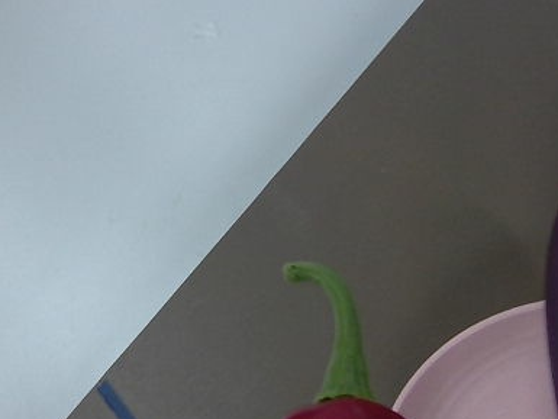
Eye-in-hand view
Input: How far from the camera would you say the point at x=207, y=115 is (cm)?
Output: 40.2 centimeters
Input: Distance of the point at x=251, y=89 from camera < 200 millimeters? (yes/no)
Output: no
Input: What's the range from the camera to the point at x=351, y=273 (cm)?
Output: 34.5 centimeters
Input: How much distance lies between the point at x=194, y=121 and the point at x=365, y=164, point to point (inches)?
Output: 4.5 inches
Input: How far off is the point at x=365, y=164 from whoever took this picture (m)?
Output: 0.349 meters
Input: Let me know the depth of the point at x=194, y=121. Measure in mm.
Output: 406 millimeters
